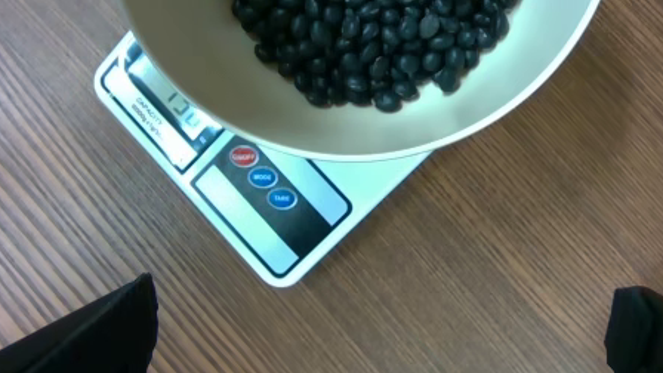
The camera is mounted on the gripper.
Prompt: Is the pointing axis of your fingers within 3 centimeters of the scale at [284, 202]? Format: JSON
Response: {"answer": false}

